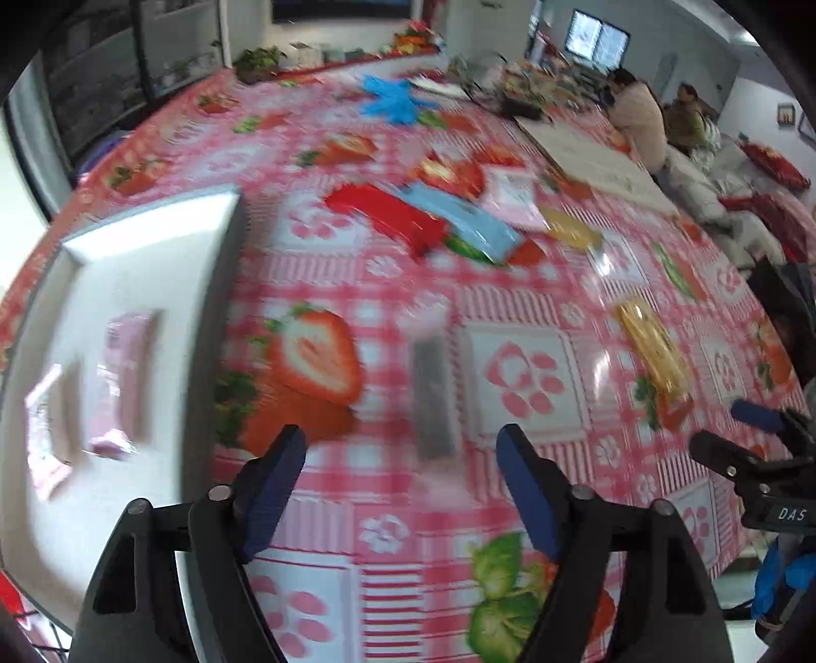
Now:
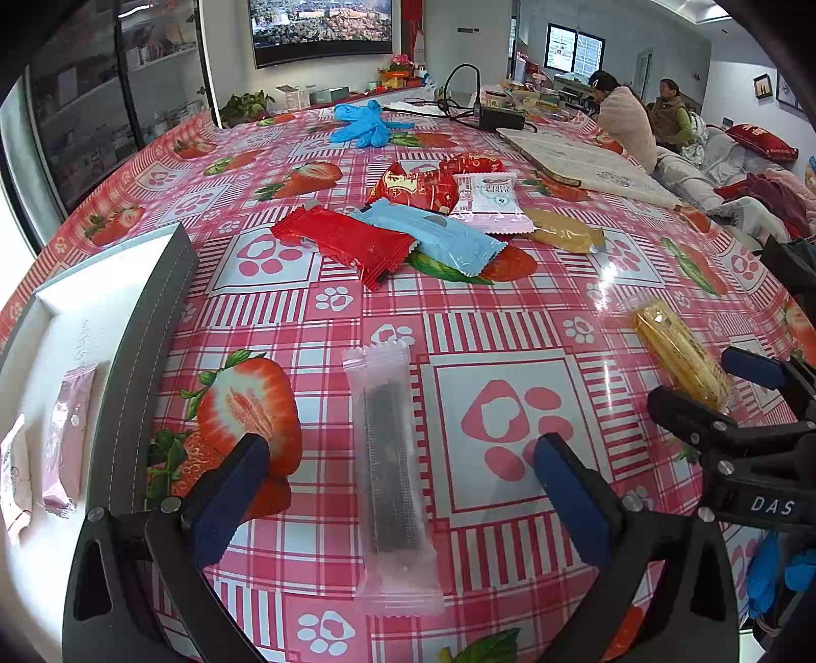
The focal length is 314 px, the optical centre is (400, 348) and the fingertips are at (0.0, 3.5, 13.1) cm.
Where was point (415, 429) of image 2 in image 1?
[452, 373]
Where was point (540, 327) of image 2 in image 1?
[544, 307]
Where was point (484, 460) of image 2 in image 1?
[501, 401]
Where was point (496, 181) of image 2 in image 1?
[517, 178]
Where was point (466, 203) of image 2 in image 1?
[491, 195]
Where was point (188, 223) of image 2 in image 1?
[229, 181]
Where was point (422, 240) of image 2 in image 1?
[456, 225]
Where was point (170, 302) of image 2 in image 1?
[233, 258]
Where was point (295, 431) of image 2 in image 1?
[355, 371]
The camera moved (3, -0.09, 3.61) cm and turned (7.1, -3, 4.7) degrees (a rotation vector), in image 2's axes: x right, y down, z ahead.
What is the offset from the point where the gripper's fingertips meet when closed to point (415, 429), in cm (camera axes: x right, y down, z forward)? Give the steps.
Same point in image 1: (452, 373)
Lens distortion: small
Without the rotation = (452, 373) rotated by (-7.1, 3, -4.7) degrees = (474, 408)
Disparity in x = 474 - 415 = 59 px
Pixels from centre = 474 - 400 = 74 px
Depth = (focal length · move right - pixels from centre · move ahead) / disparity = (314 · 3 - 74 · 3.61) / 59 = (942 - 267.14) / 59 = 674.86 / 59 = 11.4 cm
Right of the camera = (x - centre x) · depth / focal length = (415 - 400) · 11.4 / 314 = 0.5 cm
Down from the camera = (y - centre y) · depth / focal length = (429 - 348) · 11.4 / 314 = 2.9 cm
Offset = (right, down, depth) - fingertips = (0.5, 2.9, 11.4) - (0.0, 3.5, 13.1) = (0.5, -0.6, -1.7) cm
If I closed now, would that point be between the fingertips? yes
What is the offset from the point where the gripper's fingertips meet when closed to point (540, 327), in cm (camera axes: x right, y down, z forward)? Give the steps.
Same point in image 1: (544, 307)
Lens distortion: too large to triangulate
Depth by eye ≈ 14.5 cm
Right of the camera ≈ 7.0 cm
Down from the camera ≈ -1.0 cm
Offset = (right, down, depth) - fingertips = (7.0, -1.0, 14.5) - (0.0, 3.5, 13.1) = (7.0, -4.5, 1.4) cm
If I closed now, would that point be between the fingertips? no
